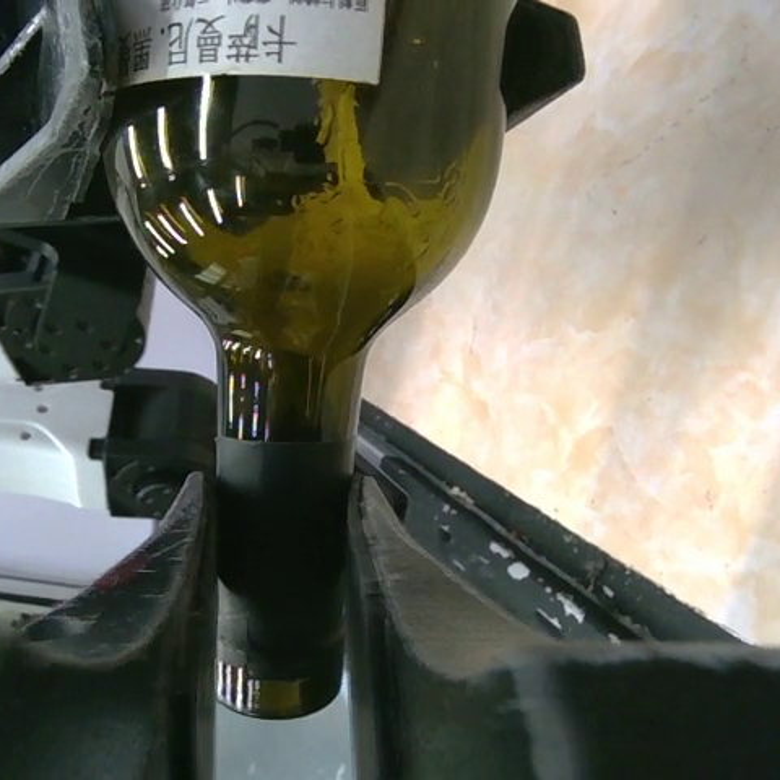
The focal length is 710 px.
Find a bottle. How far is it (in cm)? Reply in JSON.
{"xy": [304, 186], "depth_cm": 10.4}
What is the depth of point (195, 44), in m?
0.101
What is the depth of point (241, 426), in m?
0.123
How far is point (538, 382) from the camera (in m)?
0.293
